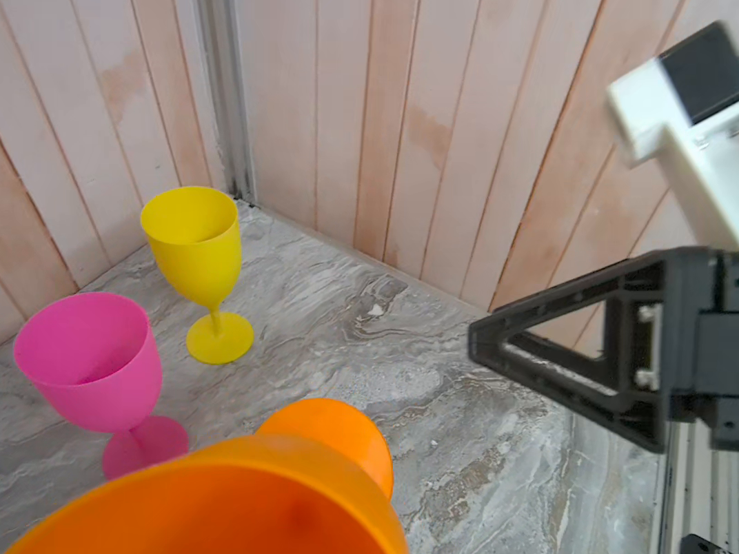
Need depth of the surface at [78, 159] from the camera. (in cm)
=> approx. 59.0 centimetres
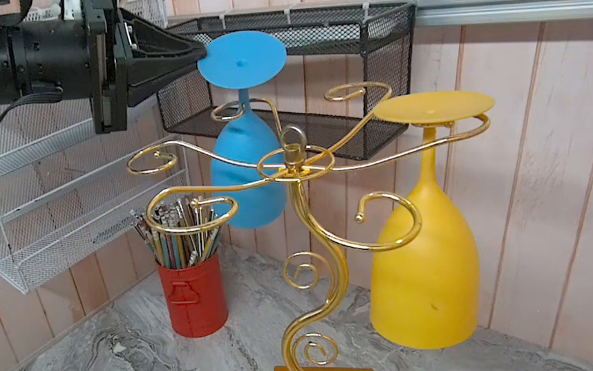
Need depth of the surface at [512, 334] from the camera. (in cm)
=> approx. 66.9 centimetres
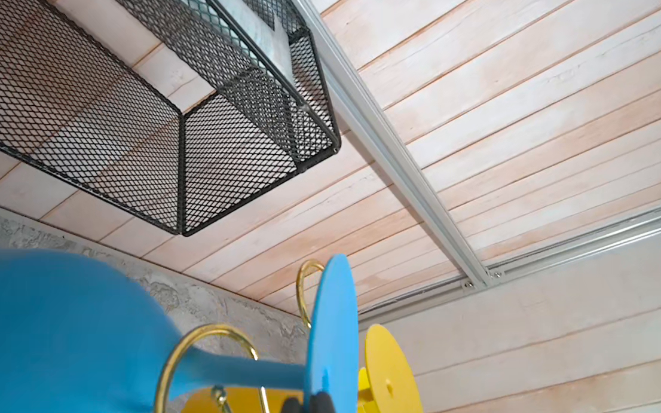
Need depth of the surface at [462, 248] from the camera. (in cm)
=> approx. 69.7 centimetres
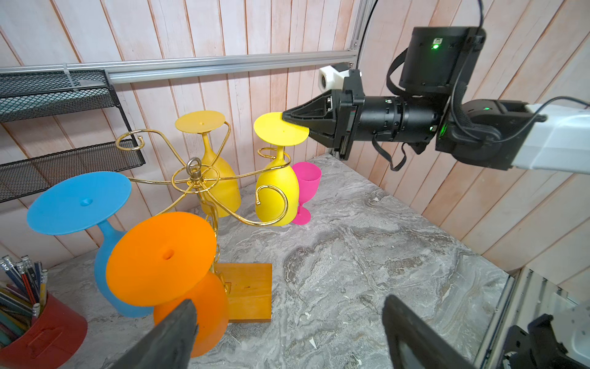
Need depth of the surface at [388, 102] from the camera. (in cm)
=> approx. 26.8 centimetres
